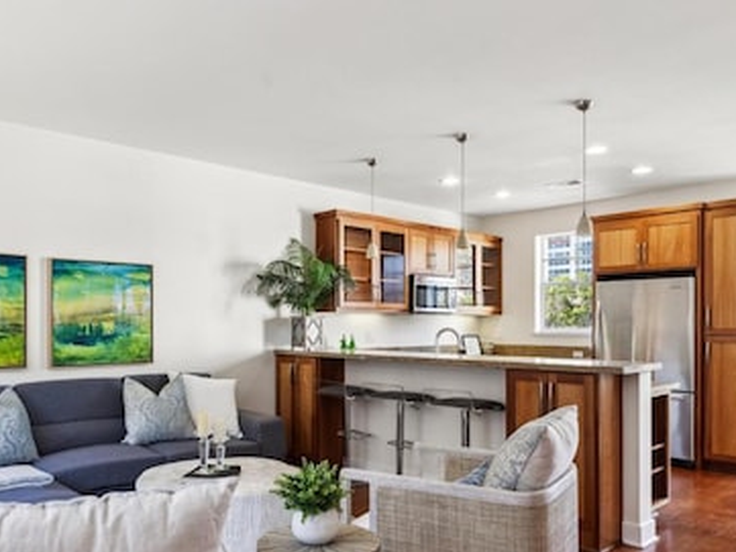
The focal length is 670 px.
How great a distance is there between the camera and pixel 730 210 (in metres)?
6.02

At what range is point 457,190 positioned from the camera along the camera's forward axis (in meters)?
6.87

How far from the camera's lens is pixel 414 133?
481cm

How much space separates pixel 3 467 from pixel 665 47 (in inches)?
159

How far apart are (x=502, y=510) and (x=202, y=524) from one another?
1.24 meters

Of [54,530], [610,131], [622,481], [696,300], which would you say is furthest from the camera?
[696,300]

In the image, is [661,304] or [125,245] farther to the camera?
[661,304]

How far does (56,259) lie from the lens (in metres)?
4.52

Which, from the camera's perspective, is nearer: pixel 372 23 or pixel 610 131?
pixel 372 23

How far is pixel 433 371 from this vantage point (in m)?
4.68

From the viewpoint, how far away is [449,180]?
20.9 ft

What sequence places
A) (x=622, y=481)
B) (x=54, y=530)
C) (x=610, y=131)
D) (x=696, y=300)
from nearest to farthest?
(x=54, y=530)
(x=622, y=481)
(x=610, y=131)
(x=696, y=300)

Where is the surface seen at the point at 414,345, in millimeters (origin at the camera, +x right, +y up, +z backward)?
(517, -801, -7632)

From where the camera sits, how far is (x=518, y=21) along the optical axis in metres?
3.11

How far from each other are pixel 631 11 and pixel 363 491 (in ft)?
11.0

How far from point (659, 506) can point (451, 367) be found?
1.59m

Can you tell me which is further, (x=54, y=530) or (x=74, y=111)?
(x=74, y=111)

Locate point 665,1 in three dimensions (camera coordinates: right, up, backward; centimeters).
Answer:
(122, 113, -295)

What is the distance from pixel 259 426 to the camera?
4623mm

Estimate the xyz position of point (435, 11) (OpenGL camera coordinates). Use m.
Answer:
(0.28, 1.13, -2.99)

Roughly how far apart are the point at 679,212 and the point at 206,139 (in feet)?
13.9

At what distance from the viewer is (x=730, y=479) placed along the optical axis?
18.4 feet

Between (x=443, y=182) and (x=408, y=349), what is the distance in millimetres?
1971
